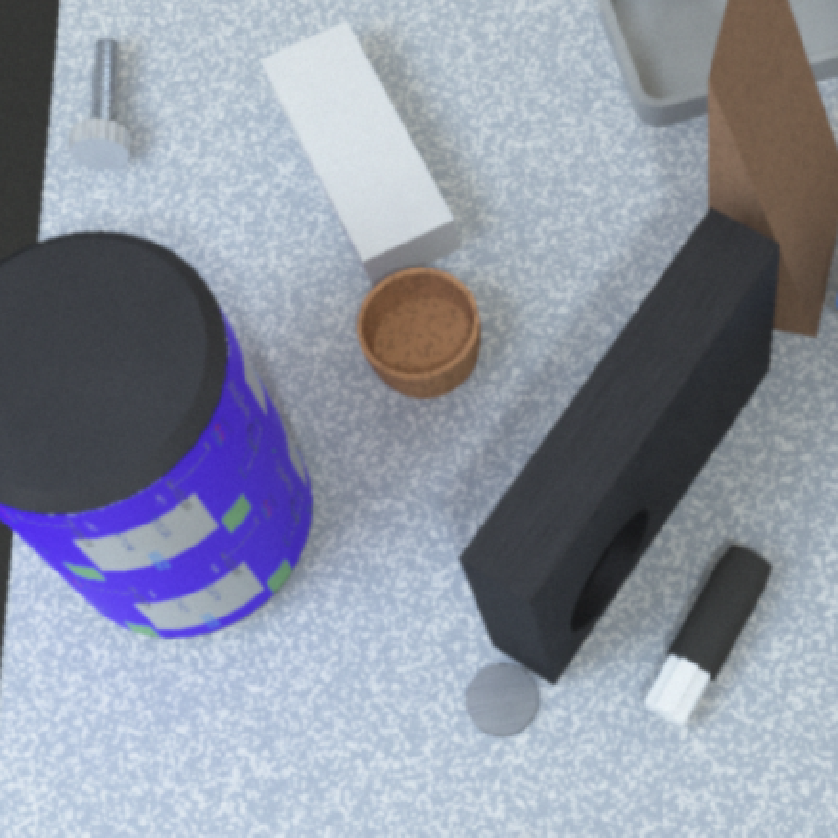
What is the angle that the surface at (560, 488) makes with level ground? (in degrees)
Approximately 0 degrees

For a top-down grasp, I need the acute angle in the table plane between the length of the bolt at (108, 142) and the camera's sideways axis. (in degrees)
Approximately 89 degrees

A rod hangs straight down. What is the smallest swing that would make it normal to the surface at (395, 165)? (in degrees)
Approximately 0 degrees

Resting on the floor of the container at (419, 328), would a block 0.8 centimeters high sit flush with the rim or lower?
Yes

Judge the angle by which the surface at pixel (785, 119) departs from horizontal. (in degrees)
Approximately 75 degrees

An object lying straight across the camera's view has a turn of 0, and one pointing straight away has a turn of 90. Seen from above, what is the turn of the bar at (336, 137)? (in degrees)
Approximately 66 degrees

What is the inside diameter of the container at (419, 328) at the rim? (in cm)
Approximately 3.3 centimeters

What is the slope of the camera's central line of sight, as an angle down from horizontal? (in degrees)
Approximately 65 degrees

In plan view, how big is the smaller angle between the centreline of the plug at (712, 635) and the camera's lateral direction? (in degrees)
Approximately 58 degrees

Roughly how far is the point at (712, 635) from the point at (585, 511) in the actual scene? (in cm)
Approximately 7.1 centimeters

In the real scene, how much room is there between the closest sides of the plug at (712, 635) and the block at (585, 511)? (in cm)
Approximately 1.9 centimeters

